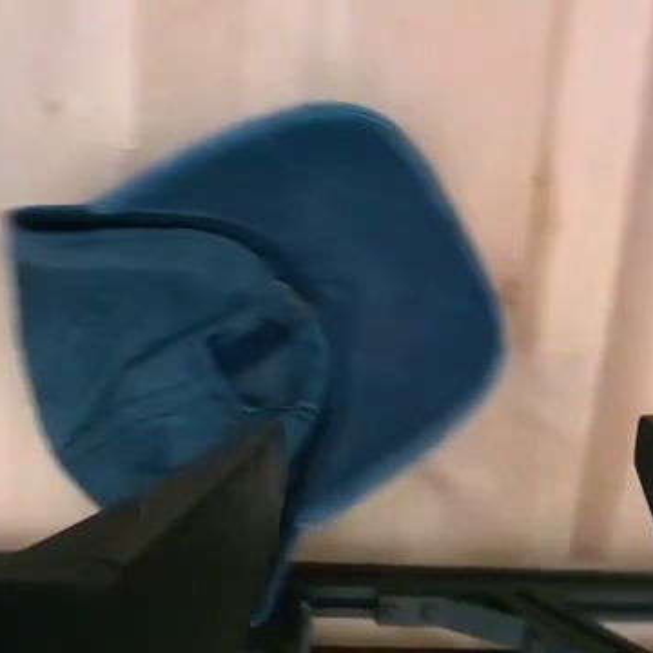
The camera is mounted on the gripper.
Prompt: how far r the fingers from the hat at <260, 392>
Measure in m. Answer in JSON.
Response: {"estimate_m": 0.187}

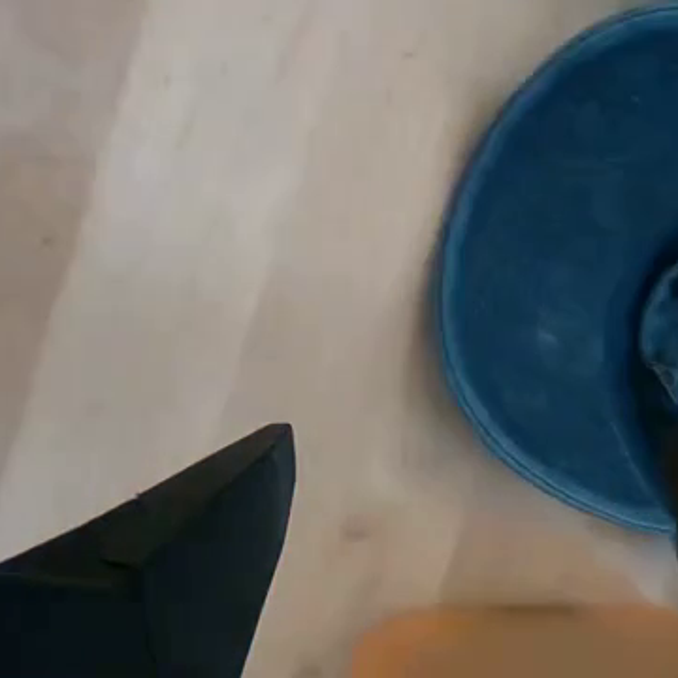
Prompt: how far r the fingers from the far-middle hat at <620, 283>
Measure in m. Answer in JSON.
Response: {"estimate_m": 0.142}

